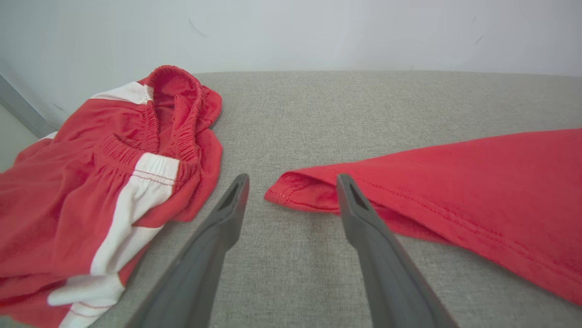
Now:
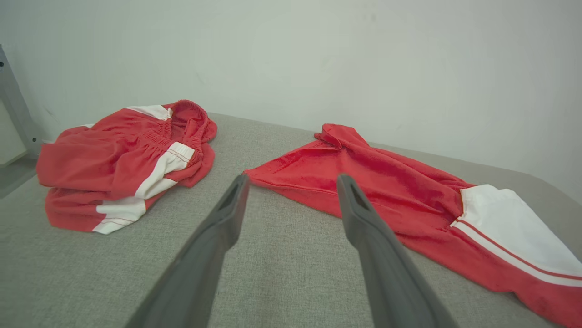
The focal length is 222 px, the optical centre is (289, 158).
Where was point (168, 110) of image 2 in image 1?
[145, 88]
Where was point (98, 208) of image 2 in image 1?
[50, 300]
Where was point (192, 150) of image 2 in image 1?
[174, 162]
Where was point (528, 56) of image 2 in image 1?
out of view
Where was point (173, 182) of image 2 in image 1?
[155, 229]
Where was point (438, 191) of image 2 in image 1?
out of view
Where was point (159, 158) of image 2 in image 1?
[120, 193]
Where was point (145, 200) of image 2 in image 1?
[117, 272]
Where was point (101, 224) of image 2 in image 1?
[66, 321]
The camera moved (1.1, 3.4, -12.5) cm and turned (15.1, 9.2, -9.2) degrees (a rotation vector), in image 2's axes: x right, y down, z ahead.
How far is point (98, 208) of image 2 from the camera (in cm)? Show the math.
In image 1: (50, 300)
Lens distortion: too large to triangulate
Depth by eye ≈ 19.5 cm
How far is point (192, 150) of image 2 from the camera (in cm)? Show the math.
In image 1: (174, 162)
Lens distortion: small
Without the rotation = (174, 162) rotated by (-15.1, -9.2, 9.2) degrees = (116, 201)
Parallax in x = 116 - 192 = -76 px
Pixels from centre = 116 - 289 = -173 px
Depth = (focal length × move right - pixels from centre × move ahead) / parallax = (222 × 1.1 - (-173) × (-12.5)) / (-76) = (244.2 - 2162.5) / (-76) = -1918.3 / (-76) = 25.2 cm
